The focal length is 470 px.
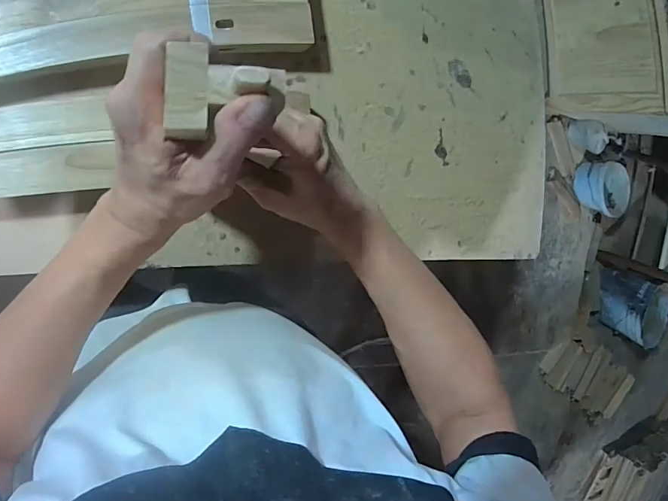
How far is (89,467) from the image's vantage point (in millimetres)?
211

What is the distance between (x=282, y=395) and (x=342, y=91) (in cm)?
34.7

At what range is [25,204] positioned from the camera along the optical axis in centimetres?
40.4

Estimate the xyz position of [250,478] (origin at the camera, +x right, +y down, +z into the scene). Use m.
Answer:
(-0.039, 0.120, 0.221)

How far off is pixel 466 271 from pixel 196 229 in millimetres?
1142

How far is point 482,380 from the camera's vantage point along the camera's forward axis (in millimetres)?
387

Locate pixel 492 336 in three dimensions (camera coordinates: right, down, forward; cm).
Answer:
(60.7, 29.8, 164.3)

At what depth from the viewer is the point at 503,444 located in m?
0.344

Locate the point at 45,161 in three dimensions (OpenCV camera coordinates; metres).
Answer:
(-0.266, -0.092, 0.371)

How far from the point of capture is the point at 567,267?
169.9cm

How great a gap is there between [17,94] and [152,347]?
307 millimetres

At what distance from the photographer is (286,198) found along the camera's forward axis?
1.149ft

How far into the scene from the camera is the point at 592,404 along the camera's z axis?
174.1 cm

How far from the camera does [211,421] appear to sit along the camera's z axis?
258 mm

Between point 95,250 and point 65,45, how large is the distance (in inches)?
10.00

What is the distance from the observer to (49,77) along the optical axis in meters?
0.386
